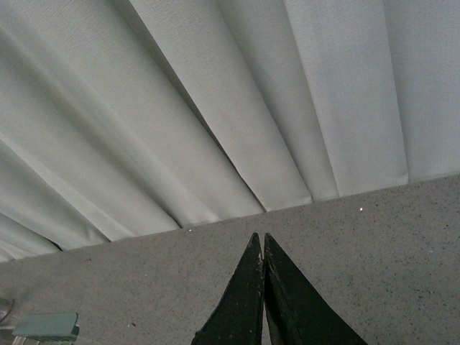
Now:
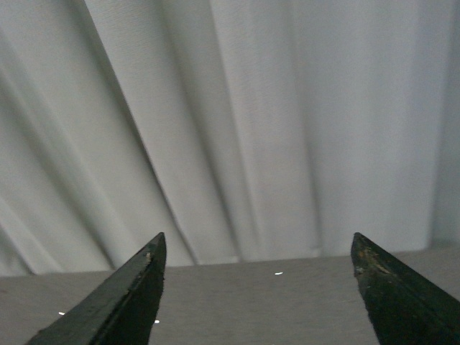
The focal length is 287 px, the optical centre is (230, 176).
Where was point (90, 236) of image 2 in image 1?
[152, 200]
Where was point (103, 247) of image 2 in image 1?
[167, 208]
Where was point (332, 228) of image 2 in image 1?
[423, 148]
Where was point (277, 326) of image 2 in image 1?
[371, 266]
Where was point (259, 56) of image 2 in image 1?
out of view
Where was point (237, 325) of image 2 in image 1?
[324, 270]
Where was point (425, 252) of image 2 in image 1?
out of view
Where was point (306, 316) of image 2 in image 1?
[404, 252]
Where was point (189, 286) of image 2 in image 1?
[262, 235]
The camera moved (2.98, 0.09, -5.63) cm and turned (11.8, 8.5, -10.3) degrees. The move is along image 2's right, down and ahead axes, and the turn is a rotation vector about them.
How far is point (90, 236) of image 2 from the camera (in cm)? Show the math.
In image 1: (152, 200)
Lens distortion: small
Without the rotation = (152, 200) rotated by (-11.8, -8.5, 10.3) degrees = (91, 244)
Shift in y = 244 - 236 = 8 px, too small to triangulate
Estimated depth: about 55.0 cm
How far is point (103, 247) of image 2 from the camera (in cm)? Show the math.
In image 1: (167, 208)
Lens distortion: small
Without the rotation = (167, 208) rotated by (-11.8, -8.5, 10.3) degrees = (106, 256)
Shift in y = 256 - 247 = 9 px, too small to triangulate
Estimated depth: about 56.9 cm
